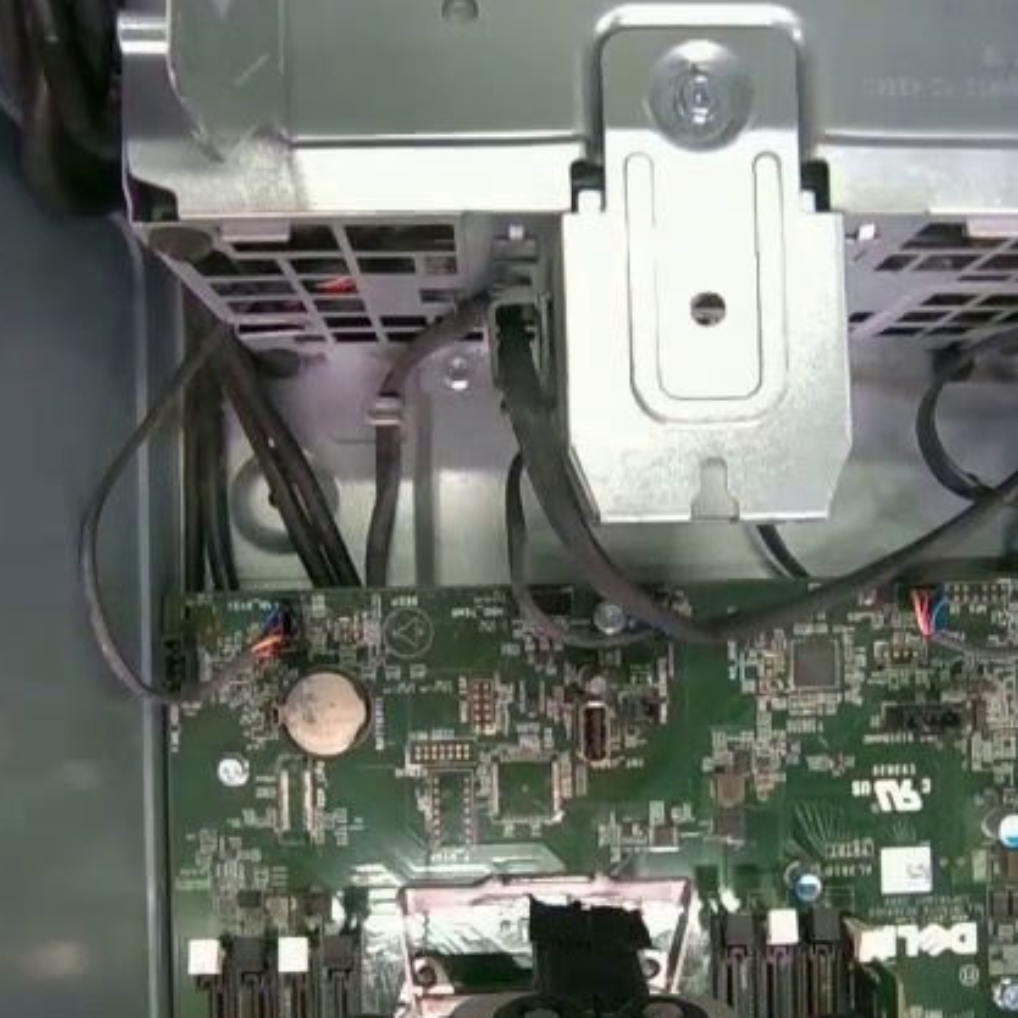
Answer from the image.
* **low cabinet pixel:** Can't see any low cabinet
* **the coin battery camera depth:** 9.3 inches
